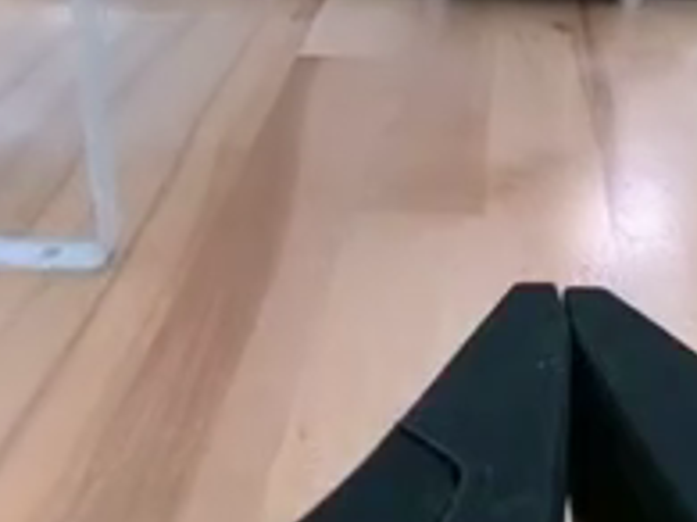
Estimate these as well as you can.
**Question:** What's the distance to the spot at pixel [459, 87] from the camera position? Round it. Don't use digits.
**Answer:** Fifty-two centimetres

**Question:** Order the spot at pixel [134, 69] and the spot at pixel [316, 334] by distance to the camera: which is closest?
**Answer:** The spot at pixel [316, 334]

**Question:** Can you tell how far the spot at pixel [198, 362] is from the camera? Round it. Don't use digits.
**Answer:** Thirty-four centimetres

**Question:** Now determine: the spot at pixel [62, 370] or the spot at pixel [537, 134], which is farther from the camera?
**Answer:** The spot at pixel [537, 134]

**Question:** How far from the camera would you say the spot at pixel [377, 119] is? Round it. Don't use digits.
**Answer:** Forty-nine centimetres

